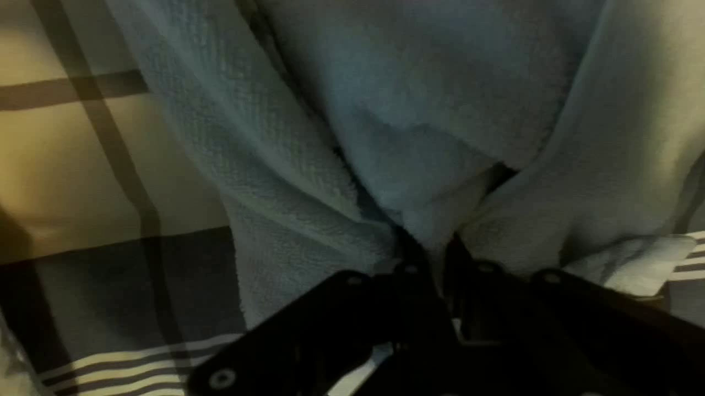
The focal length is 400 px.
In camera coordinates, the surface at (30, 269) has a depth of 19 centimetres.
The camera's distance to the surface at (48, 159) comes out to 17 centimetres.
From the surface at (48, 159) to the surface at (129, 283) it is 7 centimetres.
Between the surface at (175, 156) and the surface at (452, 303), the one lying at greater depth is the surface at (175, 156).
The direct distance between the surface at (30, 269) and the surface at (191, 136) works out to 13 centimetres.
